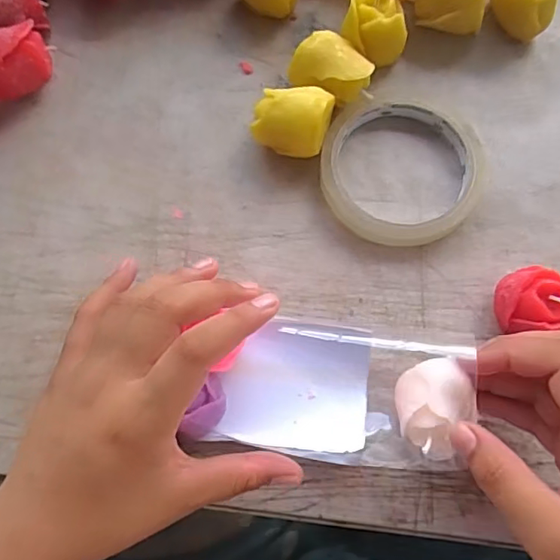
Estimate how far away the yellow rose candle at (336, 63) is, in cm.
31.6
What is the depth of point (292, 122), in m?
0.292
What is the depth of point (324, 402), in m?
0.245
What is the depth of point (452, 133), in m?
0.302
